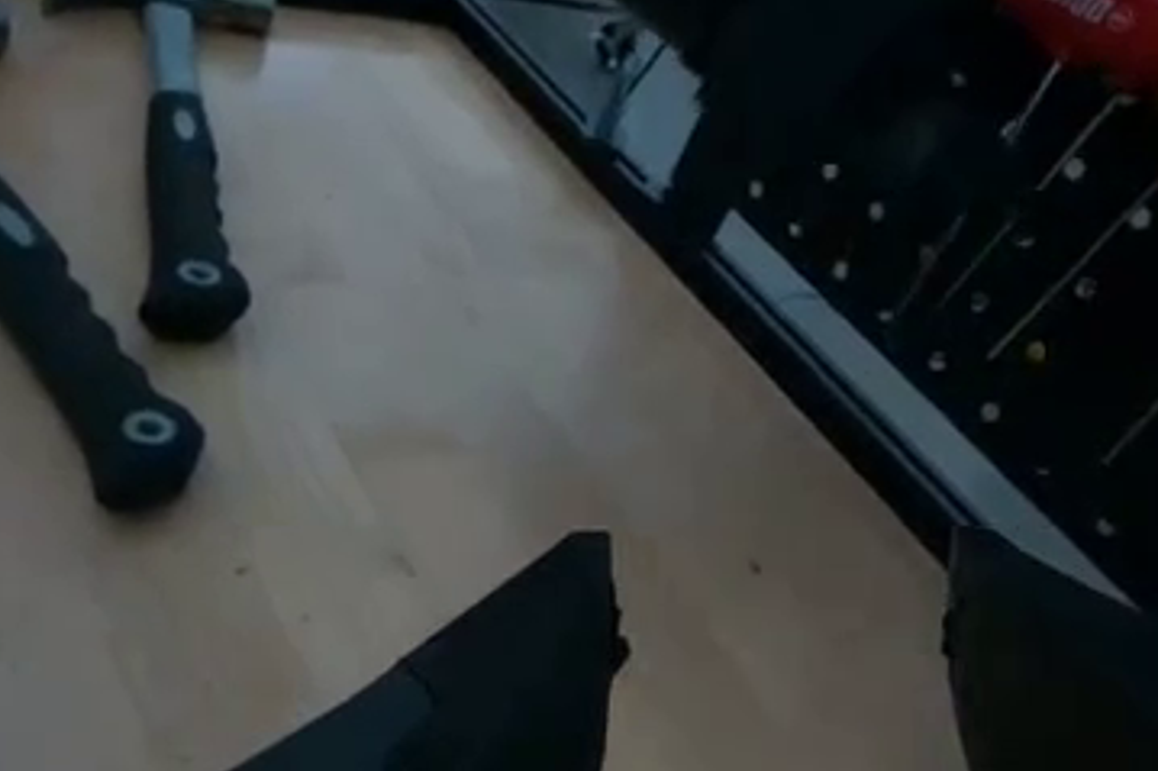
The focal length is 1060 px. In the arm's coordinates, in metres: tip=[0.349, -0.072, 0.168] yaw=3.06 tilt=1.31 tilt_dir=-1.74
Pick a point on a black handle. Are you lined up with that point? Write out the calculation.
Black handle: at (137, 433)
Where the gripper would land, going straight down: below the picture
Offset right in the picture ≈ -0.114 m
Offset up in the picture ≈ 0.152 m
Picture right, in the arm's axes = (cos(yaw), sin(yaw)) = (cos(3.06), sin(3.06)) = (-0.997, 0.082)
Picture up, in the arm's axes = (-sin(yaw), cos(yaw)) = (-0.082, -0.997)
Move = offset right × picture right + offset up × picture up = -0.114 × (-0.997, 0.082) + 0.152 × (-0.082, -0.997) = (0.101, -0.161) m
New position = tip + move = (0.349, -0.072) + (0.101, -0.161) = (0.450, -0.233) m
Distance to move = √(0.101² + (-0.161)²) = 0.190 m
Lined up (within 0.02 m)? 0.190 ≥ 0.02, so no
